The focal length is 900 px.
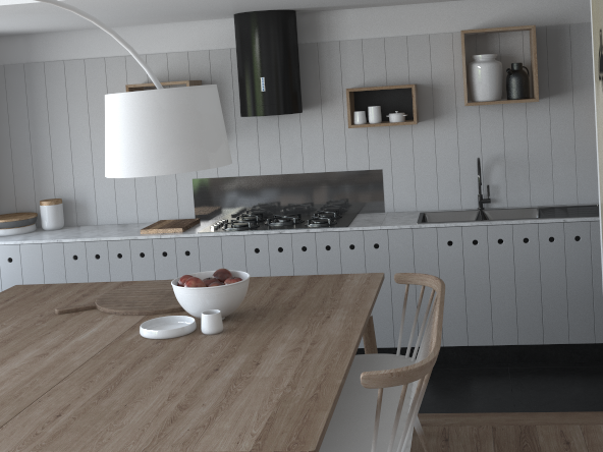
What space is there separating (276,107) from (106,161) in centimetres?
272

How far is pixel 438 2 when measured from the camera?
5.88 m

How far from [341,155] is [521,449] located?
267 centimetres

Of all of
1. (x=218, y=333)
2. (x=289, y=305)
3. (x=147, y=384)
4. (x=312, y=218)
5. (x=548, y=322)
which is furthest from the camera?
(x=312, y=218)

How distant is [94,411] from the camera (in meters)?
2.72

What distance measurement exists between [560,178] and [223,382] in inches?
146

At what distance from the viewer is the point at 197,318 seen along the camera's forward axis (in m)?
3.71

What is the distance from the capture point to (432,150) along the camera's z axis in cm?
604

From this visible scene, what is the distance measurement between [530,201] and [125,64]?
2959mm

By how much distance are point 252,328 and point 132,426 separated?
3.18ft

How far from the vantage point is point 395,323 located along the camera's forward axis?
5.70 meters

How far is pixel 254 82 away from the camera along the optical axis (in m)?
5.77

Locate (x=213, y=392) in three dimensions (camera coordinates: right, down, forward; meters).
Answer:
(-0.26, 0.50, 2.81)

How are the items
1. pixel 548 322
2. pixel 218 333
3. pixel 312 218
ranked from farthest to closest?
pixel 312 218 → pixel 548 322 → pixel 218 333

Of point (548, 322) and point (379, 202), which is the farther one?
point (379, 202)

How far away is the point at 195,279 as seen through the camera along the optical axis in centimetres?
358

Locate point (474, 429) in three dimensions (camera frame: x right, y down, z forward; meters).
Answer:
(0.82, 0.95, 4.31)

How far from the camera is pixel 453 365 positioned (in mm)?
5661

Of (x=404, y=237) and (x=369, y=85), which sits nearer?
(x=404, y=237)

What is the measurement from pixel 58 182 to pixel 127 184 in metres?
0.52

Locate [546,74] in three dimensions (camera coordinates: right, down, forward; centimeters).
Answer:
(161, -100, 583)

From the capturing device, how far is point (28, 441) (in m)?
2.54

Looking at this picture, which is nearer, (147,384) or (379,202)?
(147,384)
